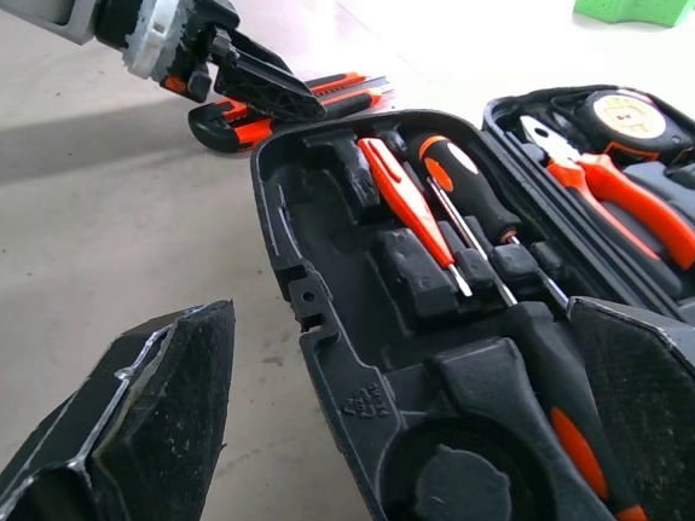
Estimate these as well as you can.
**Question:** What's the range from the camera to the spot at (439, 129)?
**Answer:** About 29.6cm

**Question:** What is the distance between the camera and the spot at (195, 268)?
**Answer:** About 24.7cm

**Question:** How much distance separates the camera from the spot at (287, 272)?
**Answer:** About 21.3cm

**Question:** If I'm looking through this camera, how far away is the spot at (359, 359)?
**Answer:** About 20.2cm

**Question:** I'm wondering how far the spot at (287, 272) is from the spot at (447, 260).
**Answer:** About 7.5cm

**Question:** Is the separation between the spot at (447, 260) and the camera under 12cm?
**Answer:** Nope

